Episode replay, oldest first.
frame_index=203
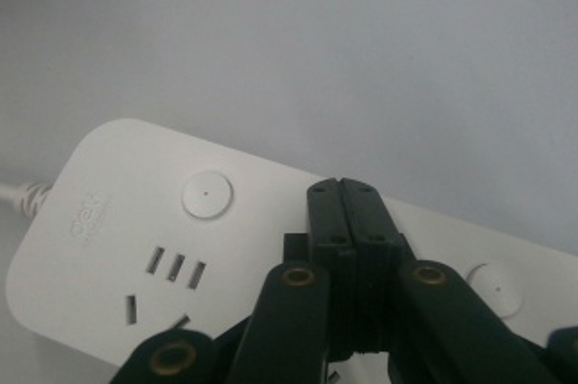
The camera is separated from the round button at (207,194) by 116 millimeters.
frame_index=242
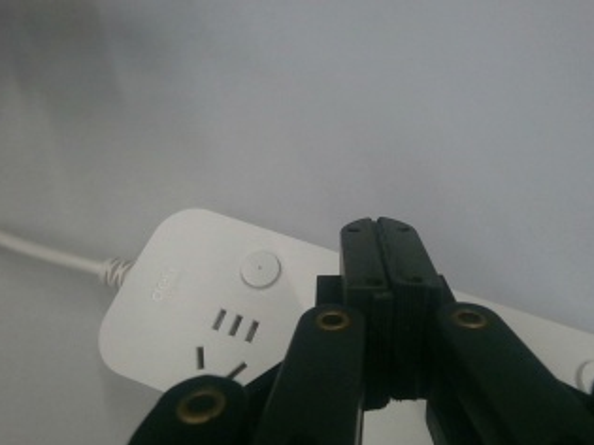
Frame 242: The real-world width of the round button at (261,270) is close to 14 millimeters.
